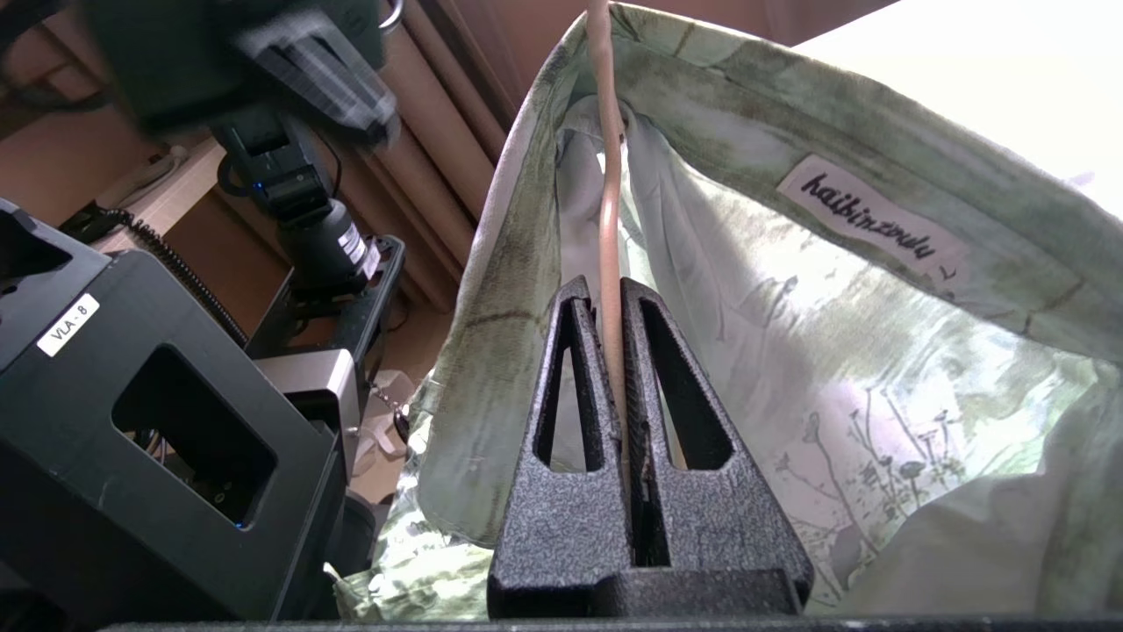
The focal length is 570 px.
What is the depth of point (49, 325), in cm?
29.6
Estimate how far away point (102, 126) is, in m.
1.46
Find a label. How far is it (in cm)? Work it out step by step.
Position in the image: (64, 330)
Opposite edges: (42, 351), (94, 299)
Apparent size = √((94 - 42)² + (351 - 299)²) = 74 px
Real size ≈ 3.8 cm
Depth = focal length · real size / apparent size = 570 · 3.8 / 74 = 29.3 cm
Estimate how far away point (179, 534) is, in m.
0.35
